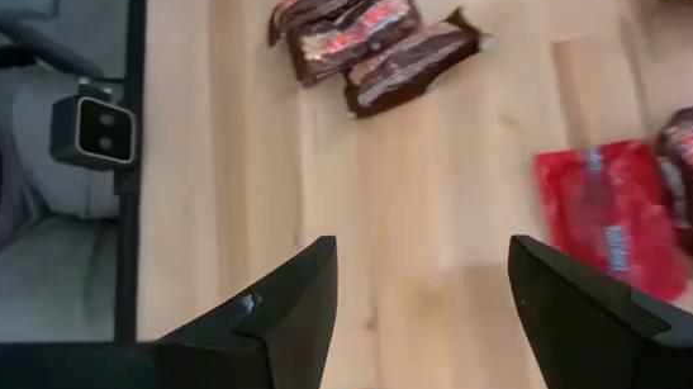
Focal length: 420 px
Operator: In image coordinates where y increases downward, which object has the smaller y value: the dark brown candy wrapper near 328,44 or the red packet near 610,223?
Robot: the dark brown candy wrapper
Operator: If the camera were level and pointing due north, would the red packet near 610,223 be toward the west or east?
Robot: east
Operator: Tap the dark brown candy wrapper on its right side, camera view. Does the dark brown candy wrapper end up farther or closer, relative to the red packet near 610,223?
Robot: farther
